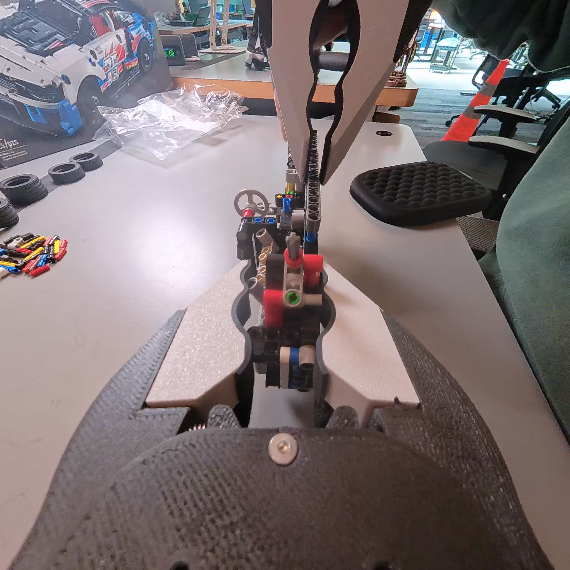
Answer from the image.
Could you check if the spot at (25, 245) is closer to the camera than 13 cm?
nope
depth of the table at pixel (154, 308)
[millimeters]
The camera is 215 mm from the table at pixel (154, 308).
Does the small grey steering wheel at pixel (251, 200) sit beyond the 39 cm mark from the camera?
nope
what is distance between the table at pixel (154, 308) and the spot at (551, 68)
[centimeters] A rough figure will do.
My estimate is 45 cm.
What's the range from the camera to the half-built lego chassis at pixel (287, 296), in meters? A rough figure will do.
I'd say 0.10 m.
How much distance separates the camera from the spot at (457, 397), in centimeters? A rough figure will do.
I'd estimate 6 cm.
